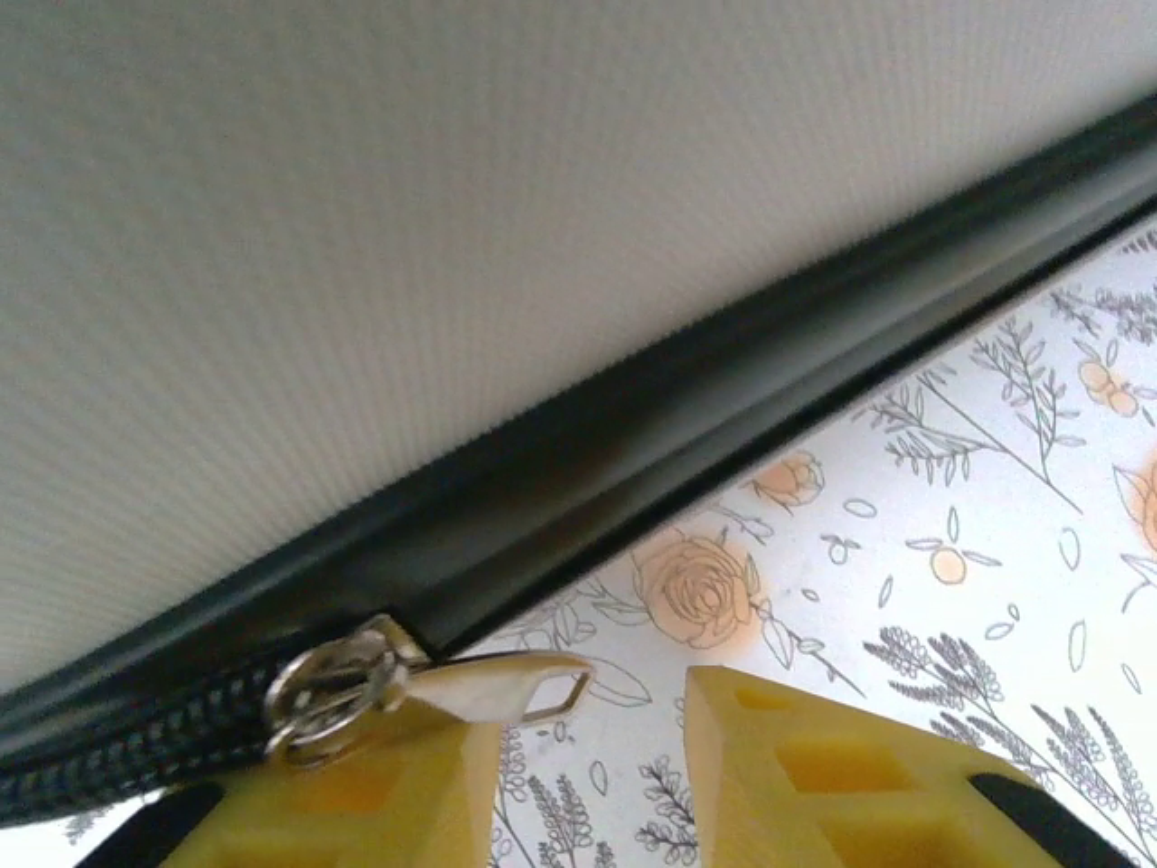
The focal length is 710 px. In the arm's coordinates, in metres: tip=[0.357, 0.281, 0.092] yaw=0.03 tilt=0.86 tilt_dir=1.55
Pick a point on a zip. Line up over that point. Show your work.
Zip: at (291, 709)
Spot straight below the gripper: (573, 722)
Offset right in the picture ≈ -0.029 m
Offset up in the picture ≈ -0.002 m
Picture right, in the arm's axes = (cos(yaw), sin(yaw)) = (cos(0.03), sin(0.03)) = (1.000, 0.030)
Picture up, in the arm's axes = (-sin(yaw), cos(yaw)) = (-0.030, 1.000)
Move = offset right * picture right + offset up * picture up = -0.029 * (1.000, 0.030) + (-0.002) * (-0.030, 1.000) = (-0.029, -0.003) m
New position = tip + move = (0.357, 0.281) + (-0.029, -0.003) = (0.328, 0.278) m
Length of the move = sqrt((-0.029)^2 + (-0.003)^2) = 0.029 m
Already lined up (within 0.02 m)? 0.029 >= 0.02, so no
